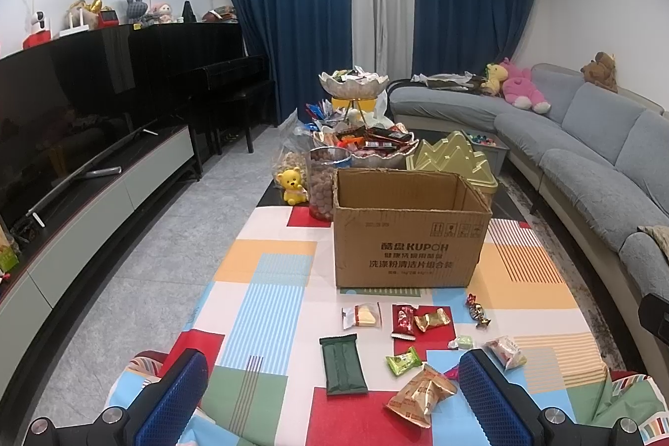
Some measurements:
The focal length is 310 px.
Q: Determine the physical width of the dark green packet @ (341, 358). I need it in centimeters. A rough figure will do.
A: Somewhere near 5 centimeters.
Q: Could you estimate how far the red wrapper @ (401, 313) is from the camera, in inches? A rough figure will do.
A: It's about 18 inches away.
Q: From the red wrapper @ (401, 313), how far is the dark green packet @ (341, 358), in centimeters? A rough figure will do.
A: roughly 12 centimeters
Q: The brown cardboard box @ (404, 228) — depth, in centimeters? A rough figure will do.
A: Estimated at 42 centimeters.
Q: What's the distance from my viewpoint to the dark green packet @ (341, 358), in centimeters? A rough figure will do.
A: Estimated at 40 centimeters.
